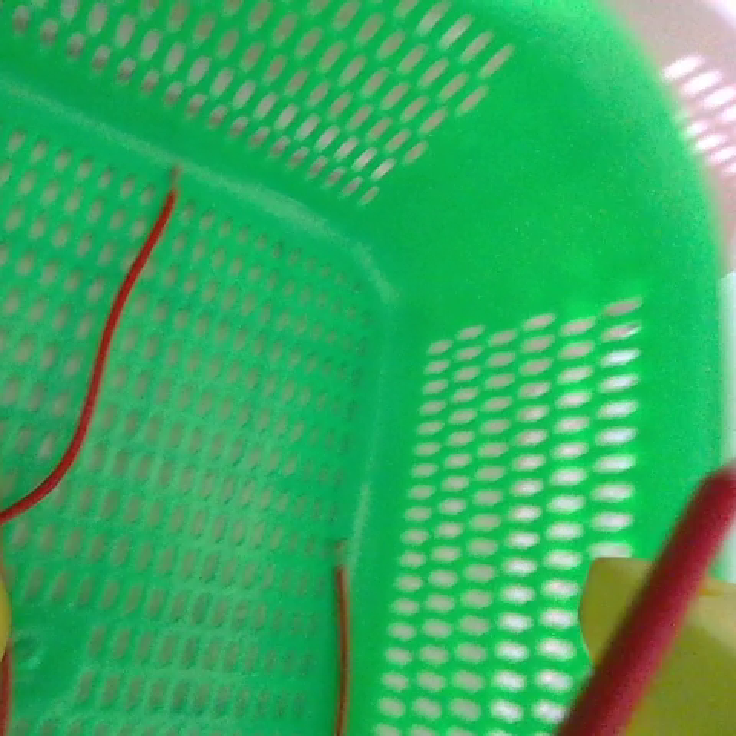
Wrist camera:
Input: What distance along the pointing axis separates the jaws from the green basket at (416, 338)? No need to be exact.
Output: Around 0.13 metres
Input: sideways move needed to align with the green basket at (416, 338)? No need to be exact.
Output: 0.05 metres to the right
